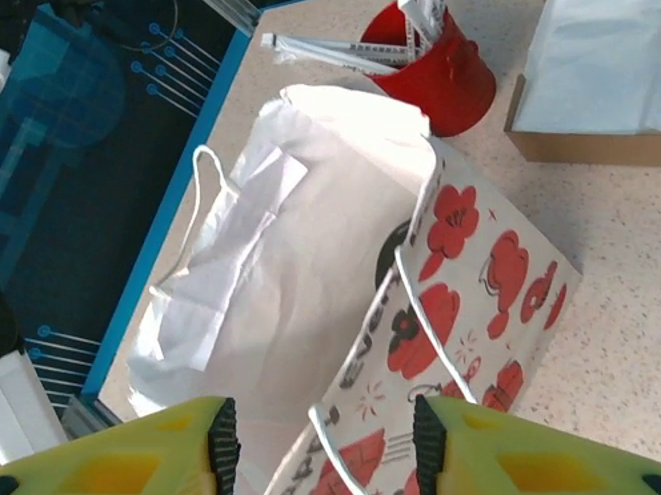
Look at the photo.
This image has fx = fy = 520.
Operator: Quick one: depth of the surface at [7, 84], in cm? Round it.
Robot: Somewhere near 71 centimetres.
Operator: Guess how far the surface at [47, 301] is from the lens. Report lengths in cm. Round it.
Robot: That's 80 centimetres.
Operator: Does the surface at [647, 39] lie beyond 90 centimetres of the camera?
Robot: No.
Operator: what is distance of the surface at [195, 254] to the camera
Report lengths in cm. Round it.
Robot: 31 centimetres from the camera.
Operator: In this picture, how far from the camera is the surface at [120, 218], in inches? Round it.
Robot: Approximately 34 inches.
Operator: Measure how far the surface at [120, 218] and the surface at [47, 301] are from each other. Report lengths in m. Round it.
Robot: Somewhere around 0.17 metres.
